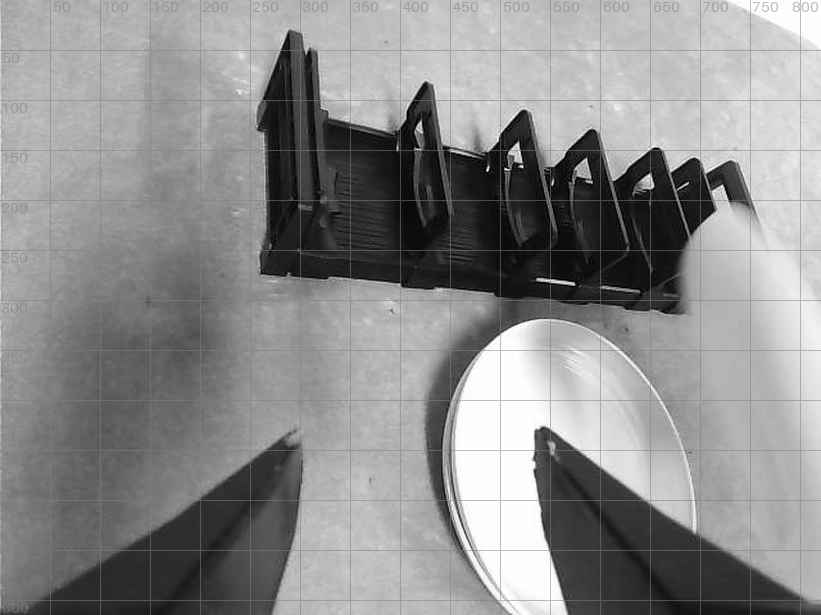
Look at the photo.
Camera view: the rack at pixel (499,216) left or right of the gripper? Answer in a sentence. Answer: To line up with the rack at pixel (499,216), the gripper must shift right.
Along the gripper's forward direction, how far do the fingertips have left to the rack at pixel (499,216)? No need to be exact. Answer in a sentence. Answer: For the fingertips to be even with the rack at pixel (499,216), the arm must advance 13 inches.
